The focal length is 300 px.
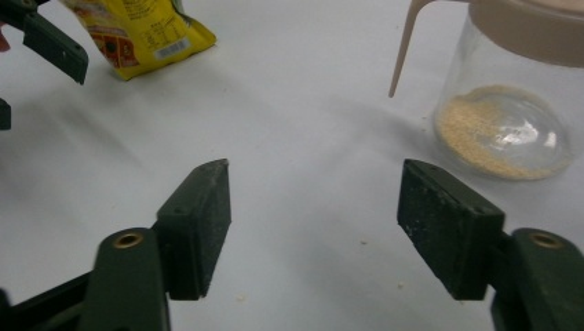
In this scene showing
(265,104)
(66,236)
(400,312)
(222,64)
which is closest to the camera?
(400,312)

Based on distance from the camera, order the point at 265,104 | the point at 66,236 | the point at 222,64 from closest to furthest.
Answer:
the point at 66,236 → the point at 265,104 → the point at 222,64

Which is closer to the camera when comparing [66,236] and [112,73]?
[66,236]

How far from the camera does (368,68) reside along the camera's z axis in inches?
9.72

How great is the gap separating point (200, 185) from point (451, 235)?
0.215 feet

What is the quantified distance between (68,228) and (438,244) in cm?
22.0

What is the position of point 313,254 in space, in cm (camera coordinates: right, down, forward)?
(1.2, 4.8, 16.0)

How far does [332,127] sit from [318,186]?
1.98 inches

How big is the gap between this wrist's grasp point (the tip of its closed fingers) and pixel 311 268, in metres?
0.064

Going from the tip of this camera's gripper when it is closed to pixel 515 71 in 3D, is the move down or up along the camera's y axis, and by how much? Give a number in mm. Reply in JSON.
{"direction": "up", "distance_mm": 51}

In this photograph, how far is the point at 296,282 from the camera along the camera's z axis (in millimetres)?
153

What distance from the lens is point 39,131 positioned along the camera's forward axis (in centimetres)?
26.2

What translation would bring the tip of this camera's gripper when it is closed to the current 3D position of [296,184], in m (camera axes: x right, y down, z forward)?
(-0.005, 0.005, 0.076)

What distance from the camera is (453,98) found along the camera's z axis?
0.180 m

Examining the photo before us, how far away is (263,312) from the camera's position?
14.7cm

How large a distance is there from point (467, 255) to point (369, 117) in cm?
15.4

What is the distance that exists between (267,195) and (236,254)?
41 millimetres

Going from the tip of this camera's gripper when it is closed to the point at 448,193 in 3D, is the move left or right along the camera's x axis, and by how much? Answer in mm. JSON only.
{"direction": "right", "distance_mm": 32}

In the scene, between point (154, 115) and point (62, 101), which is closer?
point (154, 115)

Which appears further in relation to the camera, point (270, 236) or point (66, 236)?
point (66, 236)

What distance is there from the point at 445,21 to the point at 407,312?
0.256 metres

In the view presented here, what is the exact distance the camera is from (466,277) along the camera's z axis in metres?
0.072

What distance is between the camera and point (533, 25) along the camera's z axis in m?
0.112

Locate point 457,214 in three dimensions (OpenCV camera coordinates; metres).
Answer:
(0.040, 0.012, 0.072)

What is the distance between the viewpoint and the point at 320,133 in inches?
8.33

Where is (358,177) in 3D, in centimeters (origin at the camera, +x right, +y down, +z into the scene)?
(4.2, 0.7, 18.5)

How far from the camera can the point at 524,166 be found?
0.559 feet
